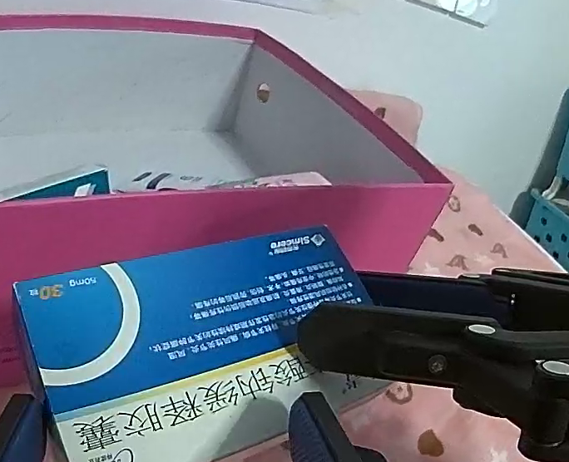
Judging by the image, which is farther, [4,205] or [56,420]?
[4,205]

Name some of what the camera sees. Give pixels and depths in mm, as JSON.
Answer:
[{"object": "open pink box", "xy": [140, 224], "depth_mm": 188}]

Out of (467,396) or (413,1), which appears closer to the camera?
(467,396)

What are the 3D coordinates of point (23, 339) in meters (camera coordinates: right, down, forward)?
(-0.066, 0.028, 0.118)

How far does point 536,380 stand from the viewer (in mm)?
93

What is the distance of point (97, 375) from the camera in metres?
0.112

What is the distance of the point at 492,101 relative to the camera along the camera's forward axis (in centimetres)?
72.9

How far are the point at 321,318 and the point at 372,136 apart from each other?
22.8cm

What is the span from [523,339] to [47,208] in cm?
15.0

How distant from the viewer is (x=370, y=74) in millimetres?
578

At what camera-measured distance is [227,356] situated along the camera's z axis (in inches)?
5.12

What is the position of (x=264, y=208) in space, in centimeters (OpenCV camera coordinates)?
(-0.8, -0.9, 21.7)

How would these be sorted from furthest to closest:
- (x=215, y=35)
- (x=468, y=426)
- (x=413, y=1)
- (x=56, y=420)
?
(x=413, y=1)
(x=215, y=35)
(x=468, y=426)
(x=56, y=420)

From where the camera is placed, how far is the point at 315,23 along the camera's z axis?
504 mm

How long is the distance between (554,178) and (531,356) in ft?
3.429

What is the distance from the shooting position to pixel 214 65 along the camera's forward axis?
43.0 centimetres

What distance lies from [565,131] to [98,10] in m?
0.893

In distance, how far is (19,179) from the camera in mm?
330
